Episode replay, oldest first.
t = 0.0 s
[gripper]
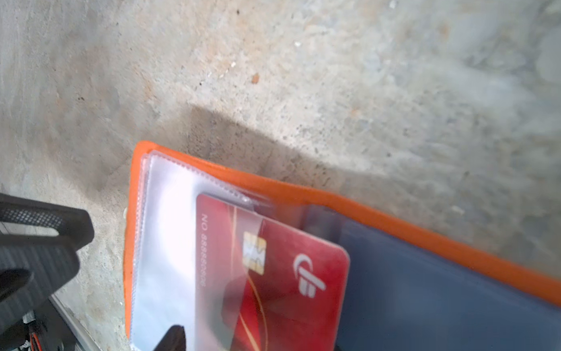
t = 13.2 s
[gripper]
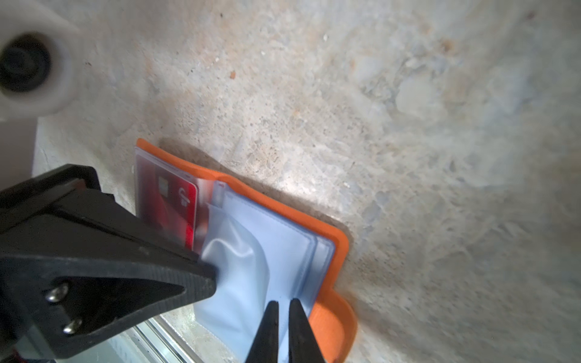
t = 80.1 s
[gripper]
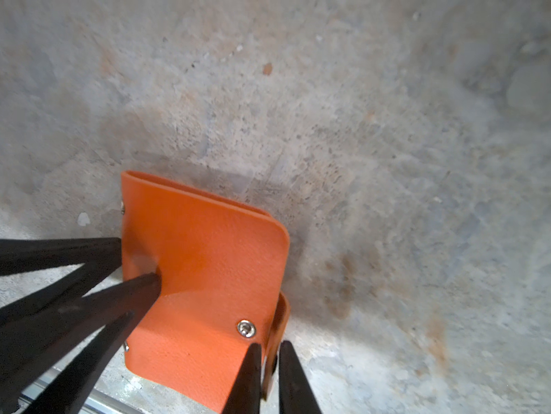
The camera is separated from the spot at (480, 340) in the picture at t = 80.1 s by 3.8 inches.
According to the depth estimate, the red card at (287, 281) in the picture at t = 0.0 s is 2.9 inches from the camera.
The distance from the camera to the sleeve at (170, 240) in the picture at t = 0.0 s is 3.9 inches.
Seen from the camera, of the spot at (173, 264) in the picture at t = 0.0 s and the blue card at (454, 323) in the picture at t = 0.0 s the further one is the spot at (173, 264) in the picture at t = 0.0 s.
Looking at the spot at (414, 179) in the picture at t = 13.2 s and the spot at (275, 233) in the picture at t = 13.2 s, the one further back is the spot at (275, 233) in the picture at t = 13.2 s.
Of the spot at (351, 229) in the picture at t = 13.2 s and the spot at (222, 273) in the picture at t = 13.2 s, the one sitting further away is the spot at (222, 273) in the picture at t = 13.2 s.
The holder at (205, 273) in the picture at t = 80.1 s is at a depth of 3.8 inches.
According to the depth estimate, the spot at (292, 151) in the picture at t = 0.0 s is 3.9 inches from the camera.
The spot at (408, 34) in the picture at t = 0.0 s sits 3.1 inches from the camera.
